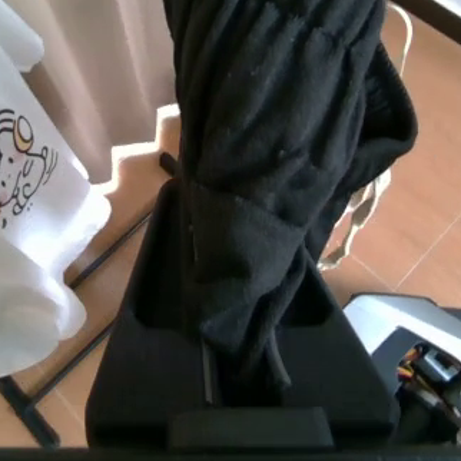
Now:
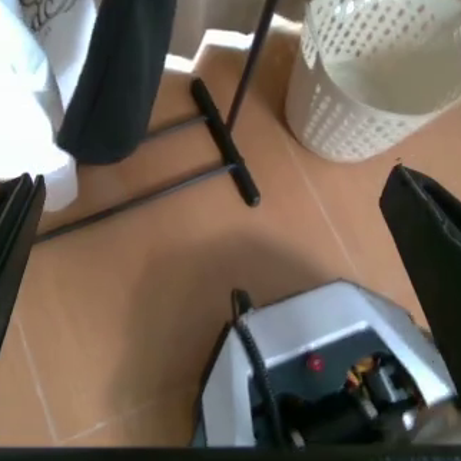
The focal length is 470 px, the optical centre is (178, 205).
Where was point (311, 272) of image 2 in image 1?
[330, 285]
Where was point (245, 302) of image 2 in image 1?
hidden
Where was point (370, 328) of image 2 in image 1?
[400, 327]
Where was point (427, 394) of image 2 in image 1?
out of view
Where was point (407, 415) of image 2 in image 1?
out of view
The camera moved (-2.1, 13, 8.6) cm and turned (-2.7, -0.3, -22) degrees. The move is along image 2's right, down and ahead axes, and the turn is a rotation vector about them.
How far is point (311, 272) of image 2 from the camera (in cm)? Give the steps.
In image 1: (330, 285)
Lens distortion: small
Without the rotation = (330, 285) rotated by (2.7, 0.3, 22) degrees = (295, 314)
Disparity in y = 314 − 272 = 42 px
Pixels from centre = 314 − 205 = 109 px
Depth = (focal length × move down − pixels from centre × move ahead) ÷ disparity = (470 × 13 − 109 × 8.6) ÷ 42 = (6110 − 937.4) ÷ 42 = 5172.6 ÷ 42 = 123.2 cm
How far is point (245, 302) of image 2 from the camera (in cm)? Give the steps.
In image 1: hidden, so can't triangulate
Depth ≈ 94.4 cm
